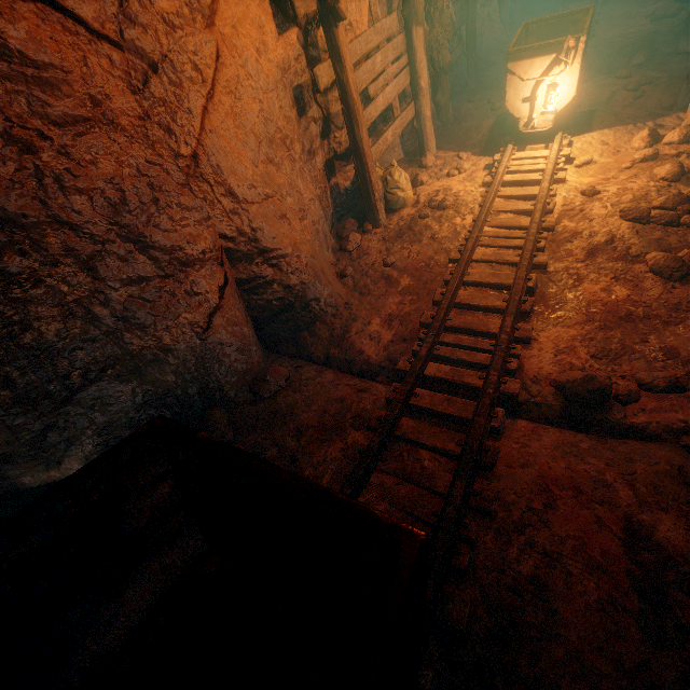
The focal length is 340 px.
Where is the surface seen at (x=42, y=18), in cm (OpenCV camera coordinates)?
(-194, -209, 221)

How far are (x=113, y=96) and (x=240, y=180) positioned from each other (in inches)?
47.0

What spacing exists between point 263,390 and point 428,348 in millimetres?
1797

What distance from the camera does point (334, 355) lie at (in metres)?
4.33

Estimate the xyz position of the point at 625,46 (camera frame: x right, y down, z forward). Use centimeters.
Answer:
(634, -673, 779)

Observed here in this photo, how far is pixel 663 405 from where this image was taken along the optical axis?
111 inches

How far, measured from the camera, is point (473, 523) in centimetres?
230

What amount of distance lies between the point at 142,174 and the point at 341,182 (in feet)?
12.7

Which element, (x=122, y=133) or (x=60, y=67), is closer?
(x=60, y=67)

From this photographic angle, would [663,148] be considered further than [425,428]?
Yes

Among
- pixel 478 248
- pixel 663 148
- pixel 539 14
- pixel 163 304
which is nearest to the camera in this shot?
pixel 163 304

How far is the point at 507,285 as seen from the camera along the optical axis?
13.5 ft

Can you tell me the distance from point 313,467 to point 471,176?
19.5 ft

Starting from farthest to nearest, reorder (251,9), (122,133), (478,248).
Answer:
1. (478,248)
2. (251,9)
3. (122,133)

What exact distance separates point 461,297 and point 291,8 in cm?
366

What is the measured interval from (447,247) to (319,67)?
9.05 ft

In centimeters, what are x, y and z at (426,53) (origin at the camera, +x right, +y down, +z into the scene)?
(156, -560, 662)

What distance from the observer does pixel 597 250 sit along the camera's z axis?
13.6 feet

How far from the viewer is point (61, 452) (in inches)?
120

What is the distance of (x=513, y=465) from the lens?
2672mm

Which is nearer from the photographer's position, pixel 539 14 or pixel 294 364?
pixel 294 364

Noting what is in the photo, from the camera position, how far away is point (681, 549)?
2.01 meters

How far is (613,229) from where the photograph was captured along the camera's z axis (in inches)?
166
